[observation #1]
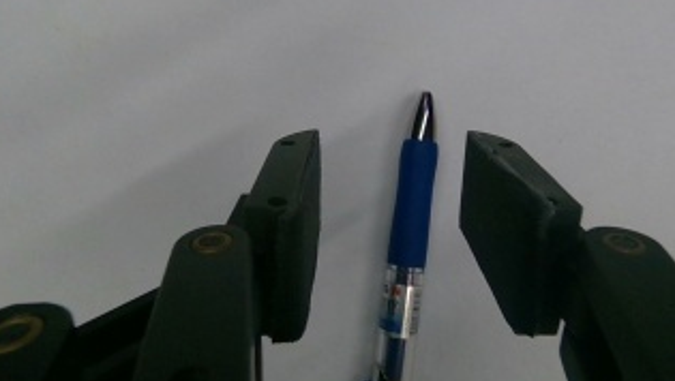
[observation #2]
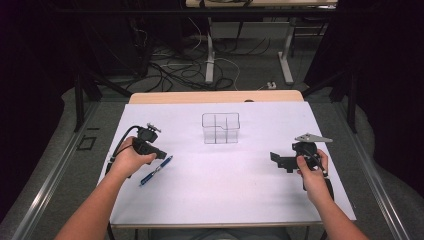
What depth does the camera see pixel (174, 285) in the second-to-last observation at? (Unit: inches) 2.5 inches
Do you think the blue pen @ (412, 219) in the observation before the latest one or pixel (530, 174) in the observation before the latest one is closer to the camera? Pixel (530, 174) in the observation before the latest one
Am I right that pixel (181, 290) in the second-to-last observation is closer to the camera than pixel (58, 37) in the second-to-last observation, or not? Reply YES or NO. YES
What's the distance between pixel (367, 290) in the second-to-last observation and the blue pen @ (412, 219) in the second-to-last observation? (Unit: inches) 1.1 inches
